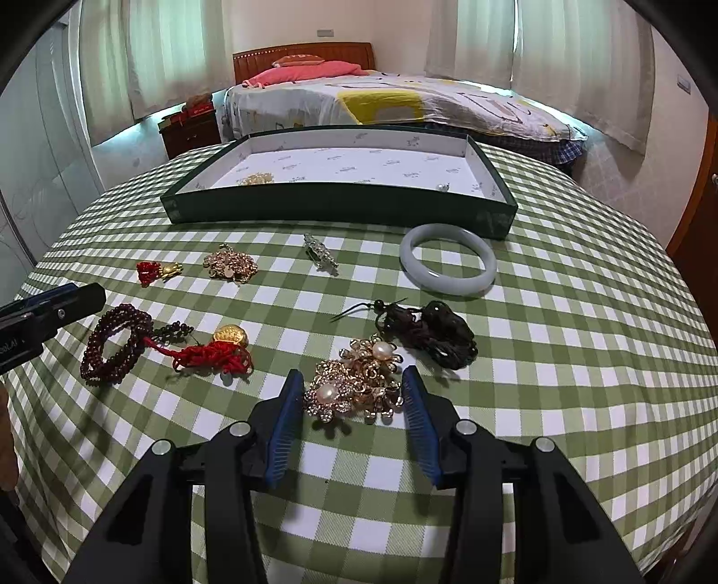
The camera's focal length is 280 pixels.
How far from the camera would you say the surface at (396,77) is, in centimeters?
The depth is 161.8cm.
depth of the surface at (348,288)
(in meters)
Close to 0.167m.
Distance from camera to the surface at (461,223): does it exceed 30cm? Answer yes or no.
no
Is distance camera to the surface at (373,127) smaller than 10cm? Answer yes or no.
no
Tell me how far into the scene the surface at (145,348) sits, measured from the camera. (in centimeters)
Maybe 14.1cm.
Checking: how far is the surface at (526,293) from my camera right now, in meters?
Depth: 0.160m.
